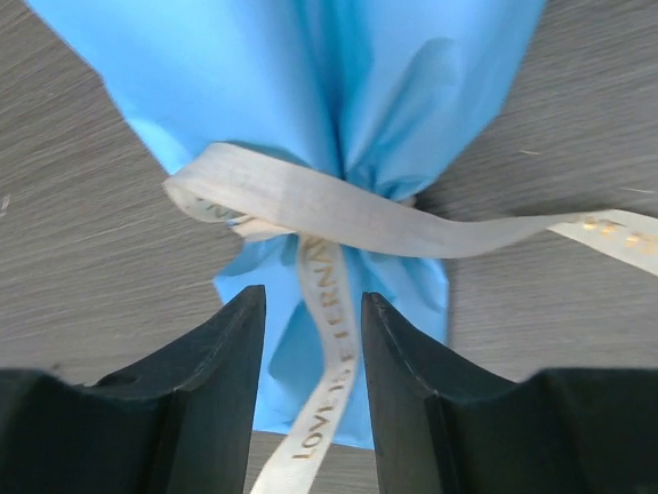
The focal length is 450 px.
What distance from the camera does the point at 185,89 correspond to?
16.7 centimetres

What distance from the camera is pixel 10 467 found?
3.2cm

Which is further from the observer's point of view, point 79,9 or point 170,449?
point 79,9

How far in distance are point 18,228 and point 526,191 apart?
14.86 inches

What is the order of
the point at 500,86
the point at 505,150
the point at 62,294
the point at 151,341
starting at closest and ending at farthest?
the point at 500,86 < the point at 505,150 < the point at 151,341 < the point at 62,294

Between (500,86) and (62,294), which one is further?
(62,294)

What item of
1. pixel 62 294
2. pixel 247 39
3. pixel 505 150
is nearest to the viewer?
pixel 247 39

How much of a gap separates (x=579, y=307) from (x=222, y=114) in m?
0.187

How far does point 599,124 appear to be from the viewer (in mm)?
197

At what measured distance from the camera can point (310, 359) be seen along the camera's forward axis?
20.4 centimetres

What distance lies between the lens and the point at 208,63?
0.156 meters

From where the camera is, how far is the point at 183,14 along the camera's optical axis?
144 mm

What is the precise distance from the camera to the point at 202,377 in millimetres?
75

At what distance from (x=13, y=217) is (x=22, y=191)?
1.10 inches

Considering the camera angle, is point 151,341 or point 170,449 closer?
point 170,449

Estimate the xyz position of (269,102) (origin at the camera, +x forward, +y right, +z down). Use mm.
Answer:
(162, -22, -53)

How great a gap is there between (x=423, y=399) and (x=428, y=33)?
0.135 metres

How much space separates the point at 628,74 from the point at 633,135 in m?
0.025

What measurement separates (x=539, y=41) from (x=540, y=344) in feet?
0.473

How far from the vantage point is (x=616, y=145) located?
0.644ft

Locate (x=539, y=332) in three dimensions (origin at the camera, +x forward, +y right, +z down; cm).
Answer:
(22.7, 10.7, 4.3)

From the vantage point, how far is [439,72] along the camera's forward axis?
162mm

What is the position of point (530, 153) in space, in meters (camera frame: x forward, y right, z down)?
(0.209, 0.094, -0.043)
